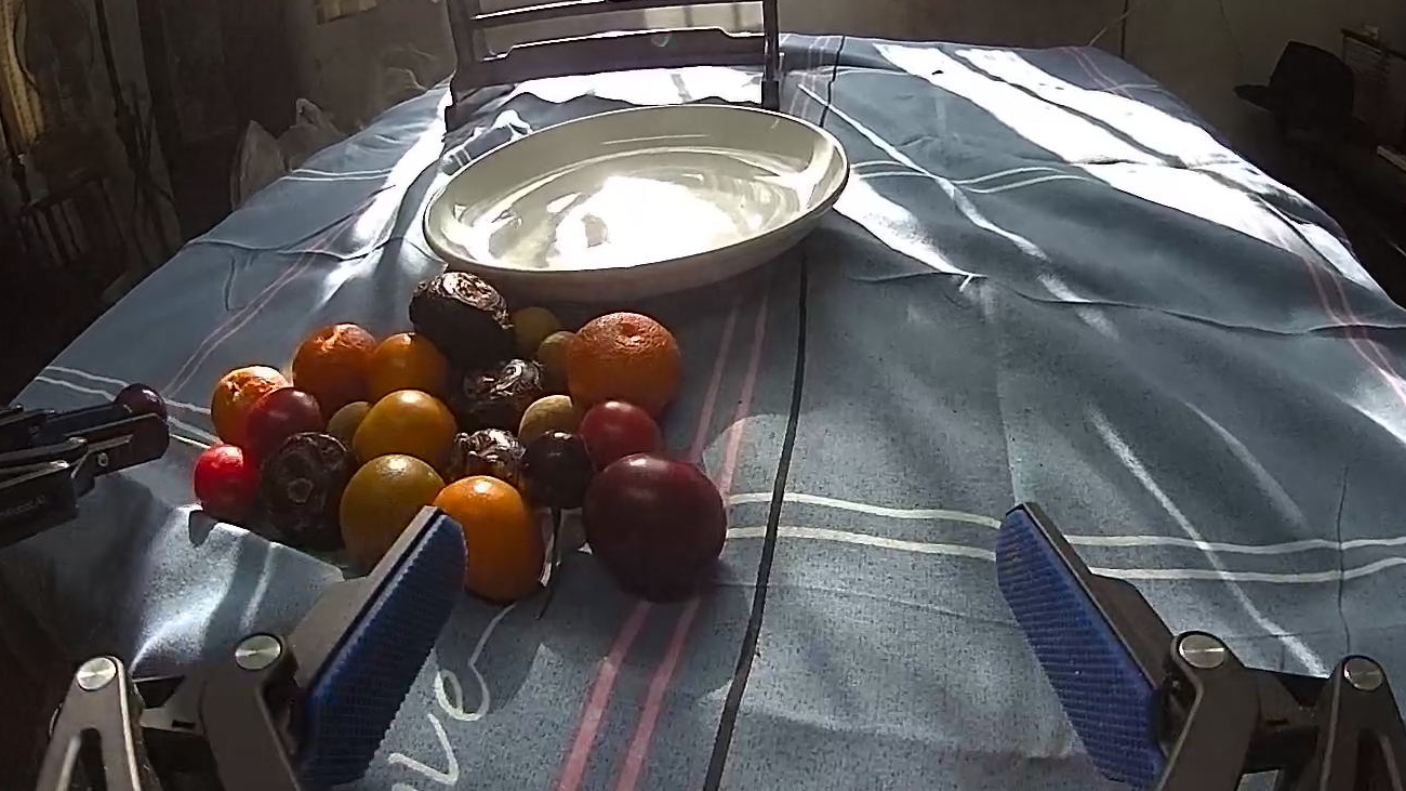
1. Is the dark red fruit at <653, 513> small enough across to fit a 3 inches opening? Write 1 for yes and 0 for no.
1
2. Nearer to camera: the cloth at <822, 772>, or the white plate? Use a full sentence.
In the comparison between the cloth at <822, 772> and the white plate, the closer to the camera is the cloth.
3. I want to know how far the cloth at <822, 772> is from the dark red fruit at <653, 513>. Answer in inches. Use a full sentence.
The straight-line distance between the cloth at <822, 772> and the dark red fruit at <653, 513> is 3.3 inches.
